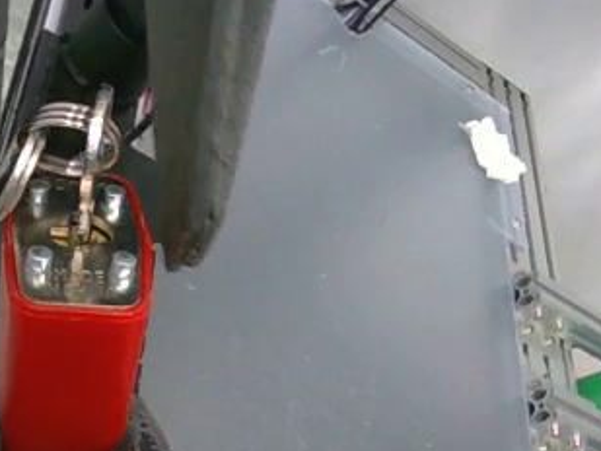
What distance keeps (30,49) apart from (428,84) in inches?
18.76

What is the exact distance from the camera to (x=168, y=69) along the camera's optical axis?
0.432 ft

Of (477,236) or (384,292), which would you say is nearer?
(384,292)

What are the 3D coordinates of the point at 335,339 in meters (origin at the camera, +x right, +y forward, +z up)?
(0.024, 0.644, -0.086)

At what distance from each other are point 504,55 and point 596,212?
471 millimetres

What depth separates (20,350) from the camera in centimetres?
9.7

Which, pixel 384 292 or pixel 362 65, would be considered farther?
pixel 362 65

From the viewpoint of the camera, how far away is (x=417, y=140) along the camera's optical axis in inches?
34.03

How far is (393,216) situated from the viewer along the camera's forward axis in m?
0.774

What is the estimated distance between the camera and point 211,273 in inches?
23.08

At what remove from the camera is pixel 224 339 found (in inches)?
22.25

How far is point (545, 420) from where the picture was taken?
2.551 ft

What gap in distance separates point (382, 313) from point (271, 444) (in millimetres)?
182

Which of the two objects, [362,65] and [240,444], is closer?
[240,444]

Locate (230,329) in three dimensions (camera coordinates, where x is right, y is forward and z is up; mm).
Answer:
(-48, 573, -71)

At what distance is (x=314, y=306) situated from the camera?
2.115ft

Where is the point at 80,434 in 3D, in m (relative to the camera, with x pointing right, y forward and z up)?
(-0.029, 0.107, -0.028)

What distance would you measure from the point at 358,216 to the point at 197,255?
62.3cm

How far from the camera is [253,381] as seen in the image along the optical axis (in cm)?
56.6

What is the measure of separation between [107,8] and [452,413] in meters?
0.411

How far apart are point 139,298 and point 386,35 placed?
2.794ft

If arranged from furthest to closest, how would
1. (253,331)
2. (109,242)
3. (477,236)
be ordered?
(477,236), (253,331), (109,242)

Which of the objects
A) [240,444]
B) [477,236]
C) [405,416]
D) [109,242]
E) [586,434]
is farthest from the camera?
[477,236]
